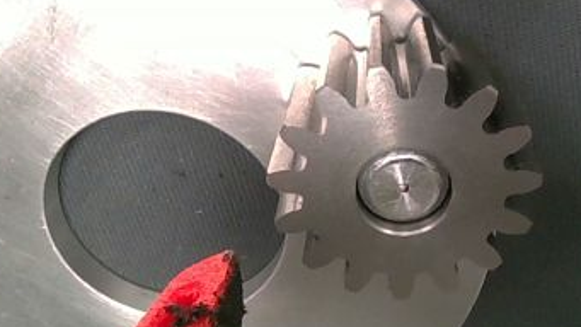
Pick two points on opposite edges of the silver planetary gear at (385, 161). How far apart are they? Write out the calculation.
Physical size ≈ 4.6 cm
Edges: (302, 75), (490, 268)
Size in the image = sqrt((490 - 302)^2 + (268 - 75)^2) = 269 px
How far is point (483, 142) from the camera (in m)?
0.098
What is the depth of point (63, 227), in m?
0.141
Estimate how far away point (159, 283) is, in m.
0.149
